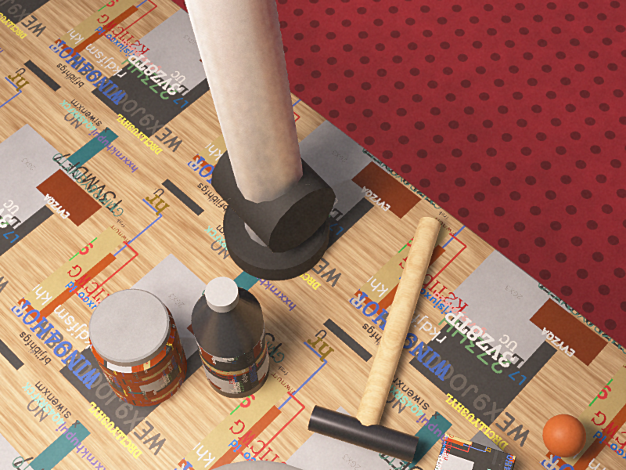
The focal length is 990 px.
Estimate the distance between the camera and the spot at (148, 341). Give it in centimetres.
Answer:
94.6
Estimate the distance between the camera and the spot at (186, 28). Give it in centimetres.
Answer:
129.5
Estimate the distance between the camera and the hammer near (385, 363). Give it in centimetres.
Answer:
103.2
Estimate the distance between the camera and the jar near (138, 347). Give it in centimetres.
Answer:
94.3
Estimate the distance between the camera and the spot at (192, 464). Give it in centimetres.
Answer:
100.8
